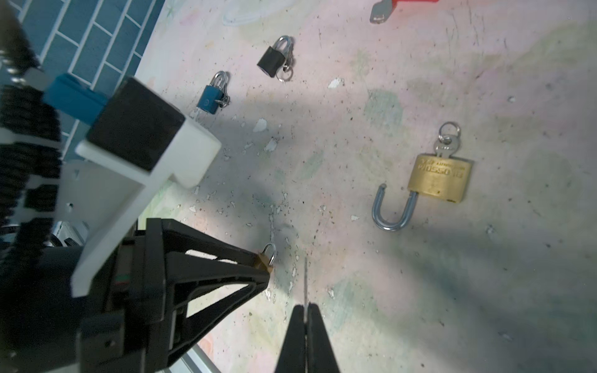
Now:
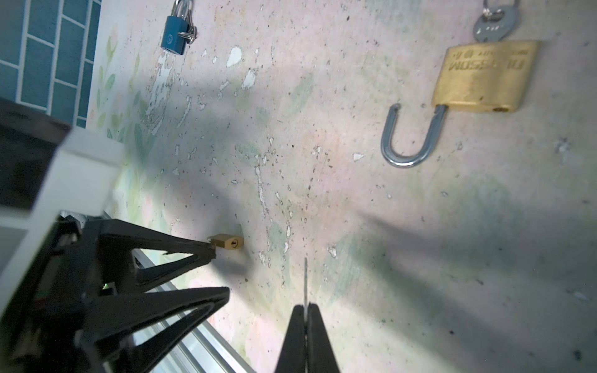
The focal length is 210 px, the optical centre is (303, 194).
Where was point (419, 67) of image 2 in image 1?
[399, 162]
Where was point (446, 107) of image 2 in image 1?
[417, 193]
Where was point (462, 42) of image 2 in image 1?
[427, 152]
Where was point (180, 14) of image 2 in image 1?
[218, 85]
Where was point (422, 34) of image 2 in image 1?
[401, 141]
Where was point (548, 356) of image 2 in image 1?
out of view
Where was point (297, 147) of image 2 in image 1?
[307, 203]
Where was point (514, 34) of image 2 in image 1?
[457, 153]
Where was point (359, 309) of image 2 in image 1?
[351, 344]
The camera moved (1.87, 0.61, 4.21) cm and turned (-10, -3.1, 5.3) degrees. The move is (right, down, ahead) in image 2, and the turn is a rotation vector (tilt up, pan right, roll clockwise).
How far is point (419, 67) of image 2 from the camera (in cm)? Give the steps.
Same point in image 1: (399, 162)
Lens distortion: small, but non-square pixels can throw off triangulation
Estimated depth ≈ 12.1 cm
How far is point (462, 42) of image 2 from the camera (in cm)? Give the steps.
Same point in image 1: (427, 152)
Lens distortion: small, but non-square pixels can throw off triangulation
Estimated depth ≈ 11.1 cm
